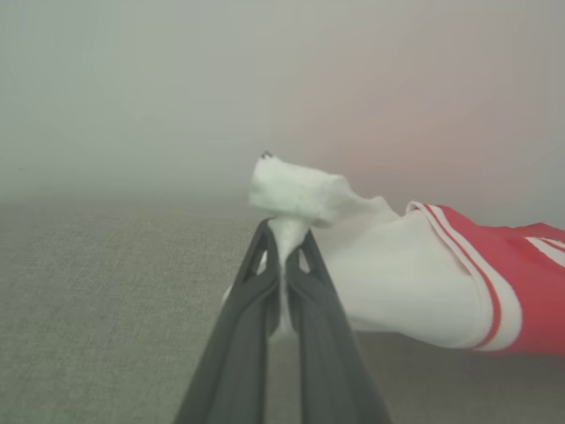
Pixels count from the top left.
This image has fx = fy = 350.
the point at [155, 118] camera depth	420 millimeters
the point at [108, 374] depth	197 millimeters
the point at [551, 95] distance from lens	391 millimeters
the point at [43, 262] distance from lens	264 millimeters
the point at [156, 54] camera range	377 millimeters
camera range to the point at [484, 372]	215 millimeters
